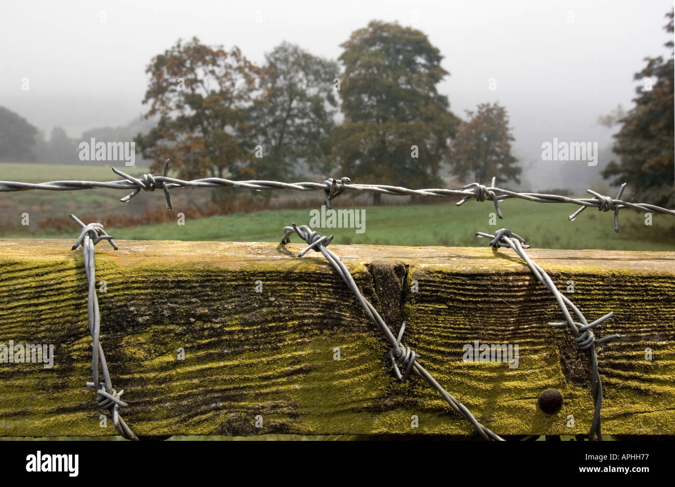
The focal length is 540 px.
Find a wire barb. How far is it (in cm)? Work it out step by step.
Position in the image: (605, 205)
Edges: (569, 215), (623, 202)
Apparent size = sqrt((623 - 569)^2 + (215 - 202)^2) = 56 px
Real size ≈ 3.5 cm
Distance = focal length * real size / apparent size = 540 * 3.5 / 56 = 33.8 cm
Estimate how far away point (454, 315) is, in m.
0.276
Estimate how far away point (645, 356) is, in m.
0.285
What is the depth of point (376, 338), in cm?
27.1
